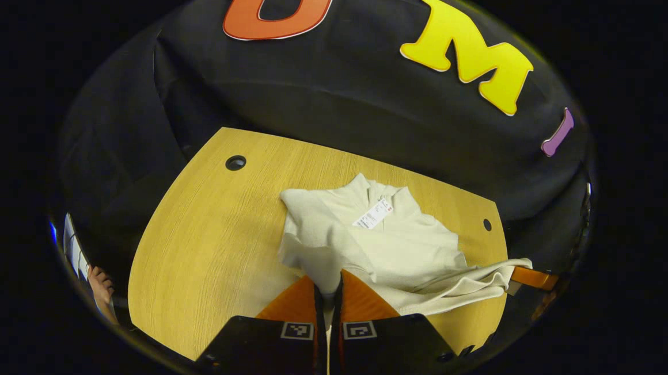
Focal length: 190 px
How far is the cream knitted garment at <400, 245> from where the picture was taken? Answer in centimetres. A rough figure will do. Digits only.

34

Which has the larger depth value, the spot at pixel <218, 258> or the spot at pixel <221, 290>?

spot at pixel <218, 258>

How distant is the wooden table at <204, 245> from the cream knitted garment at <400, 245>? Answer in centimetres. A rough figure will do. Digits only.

40

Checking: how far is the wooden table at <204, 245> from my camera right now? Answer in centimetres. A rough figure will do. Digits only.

29

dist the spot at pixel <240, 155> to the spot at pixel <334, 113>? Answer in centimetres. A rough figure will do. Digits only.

28

